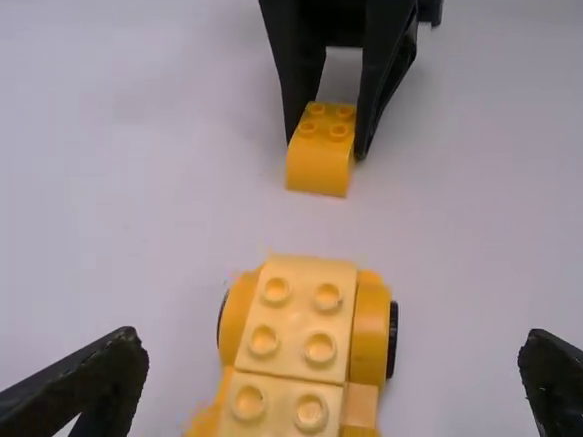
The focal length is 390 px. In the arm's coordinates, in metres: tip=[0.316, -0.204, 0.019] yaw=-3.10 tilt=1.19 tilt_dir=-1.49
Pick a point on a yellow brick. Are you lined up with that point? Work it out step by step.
Yellow brick: at (267, 410)
Where the gripper would land if lowered vertically: (337, 373)
Offset right in the image ≈ -0.018 m
Offset up in the image ≈ -0.009 m
Image right, in the arm's axes = (cos(yaw), sin(yaw)) = (cos(-3.10), sin(-3.10)) = (-0.999, -0.042)
Image up, in the arm's axes = (-sin(yaw), cos(yaw)) = (0.042, -0.999)
Move = offset right · image right + offset up · image up = -0.018 · (-0.999, -0.042) + (-0.009) · (0.042, -0.999) = (0.018, 0.010) m
Target = tip + move = (0.316, -0.204) + (0.018, 0.010) = (0.334, -0.194) m
Distance to move = √(0.018² + 0.010²) = 0.021 m
Lined up (within 0.02 m)? 0.021 ≥ 0.02, so no
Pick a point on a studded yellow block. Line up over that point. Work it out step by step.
Studded yellow block: at (321, 145)
Where the gripper would land if lowered vertically: (337, 373)
Offset right in the image ≈ -0.006 m
Offset up in the image ≈ 0.115 m
Image right, in the arm's axes = (cos(yaw), sin(yaw)) = (cos(-3.10), sin(-3.10)) = (-0.999, -0.042)
Image up, in the arm's axes = (-sin(yaw), cos(yaw)) = (0.042, -0.999)
Move = offset right · image right + offset up · image up = -0.006 · (-0.999, -0.042) + 0.115 · (0.042, -0.999) = (0.011, -0.115) m
Target = tip + move = (0.316, -0.204) + (0.011, -0.115) = (0.327, -0.319) m
Distance to move = √(0.011² + (-0.115)²) = 0.116 m
Lined up already (within 0.02 m)? 0.116 ≥ 0.02, so no
